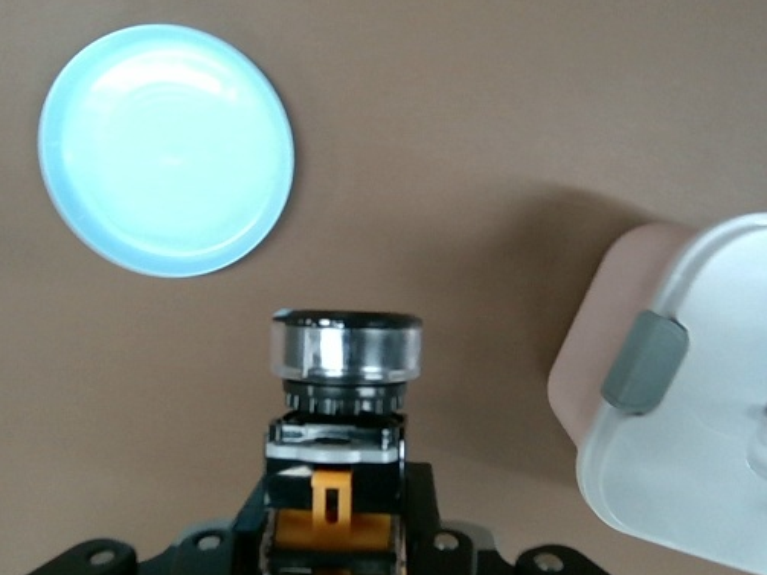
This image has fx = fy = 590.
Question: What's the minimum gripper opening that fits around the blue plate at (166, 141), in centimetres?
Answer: 18.6 centimetres

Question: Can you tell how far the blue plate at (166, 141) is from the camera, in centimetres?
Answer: 45.5 centimetres

